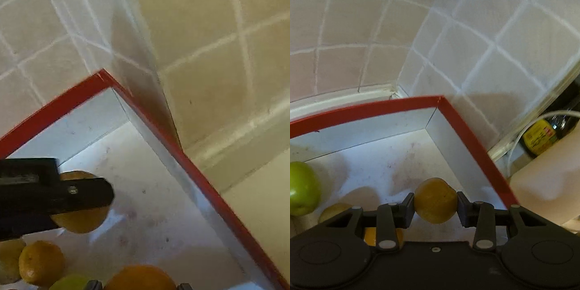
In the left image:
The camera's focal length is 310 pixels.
Query: What's the depth to the box at pixel column 192, row 167?
Result: roughly 7.0 inches
Query: Tell me if the surface at column 276, row 32 is beyond 17 inches from the camera.
Result: no
Query: What's the as-the-crow-flies distance from the box at pixel column 192, row 167 to the surface at column 283, row 186?
Result: roughly 5.5 inches
